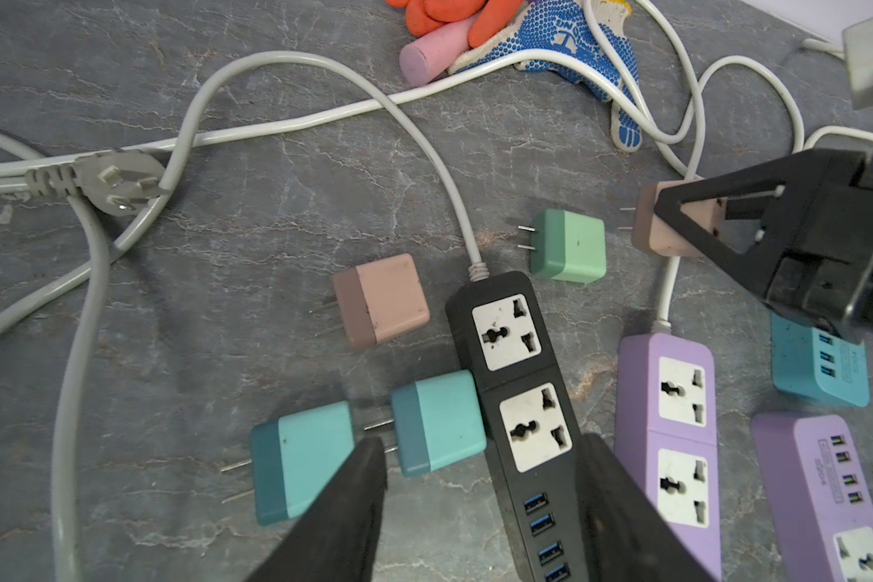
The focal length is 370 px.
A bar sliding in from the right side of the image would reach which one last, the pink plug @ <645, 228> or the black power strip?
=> The black power strip.
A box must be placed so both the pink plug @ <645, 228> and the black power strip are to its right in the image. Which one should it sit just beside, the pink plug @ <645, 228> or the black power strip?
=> The black power strip.
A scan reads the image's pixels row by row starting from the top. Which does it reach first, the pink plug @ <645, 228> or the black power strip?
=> The pink plug.
